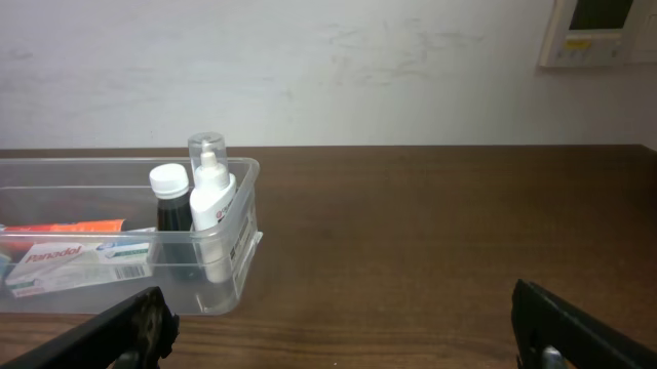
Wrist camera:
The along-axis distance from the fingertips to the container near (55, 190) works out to 26.6 cm.
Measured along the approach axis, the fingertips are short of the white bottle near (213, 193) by 18.9 cm.
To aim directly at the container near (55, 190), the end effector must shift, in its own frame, down.
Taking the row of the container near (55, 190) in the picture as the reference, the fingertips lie below it.
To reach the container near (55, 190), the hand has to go left.
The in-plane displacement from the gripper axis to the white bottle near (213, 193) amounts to 10.0 cm to the left and 5.8 cm down.
